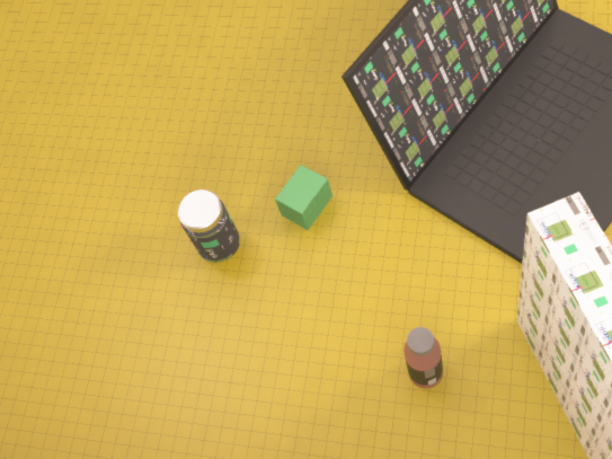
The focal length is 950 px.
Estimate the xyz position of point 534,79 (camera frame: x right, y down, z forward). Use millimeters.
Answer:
(316, -207, 1318)

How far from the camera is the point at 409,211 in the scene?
127.4 cm

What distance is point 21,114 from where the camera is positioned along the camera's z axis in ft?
4.773

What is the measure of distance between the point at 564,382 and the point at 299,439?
1.063ft

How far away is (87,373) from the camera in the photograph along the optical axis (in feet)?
4.092

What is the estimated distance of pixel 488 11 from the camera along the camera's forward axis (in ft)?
4.129

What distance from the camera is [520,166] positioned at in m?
1.263

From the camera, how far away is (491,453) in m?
1.119

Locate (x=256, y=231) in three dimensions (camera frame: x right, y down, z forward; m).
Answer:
(-0.068, 0.003, 1.299)

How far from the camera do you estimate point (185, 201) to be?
121.1cm

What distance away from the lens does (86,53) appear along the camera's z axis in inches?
58.53

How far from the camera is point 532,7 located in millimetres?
1320

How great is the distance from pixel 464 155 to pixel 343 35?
0.282 m

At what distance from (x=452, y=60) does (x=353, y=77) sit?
18.1 cm

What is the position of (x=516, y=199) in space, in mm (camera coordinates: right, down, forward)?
(275, -40, 1242)
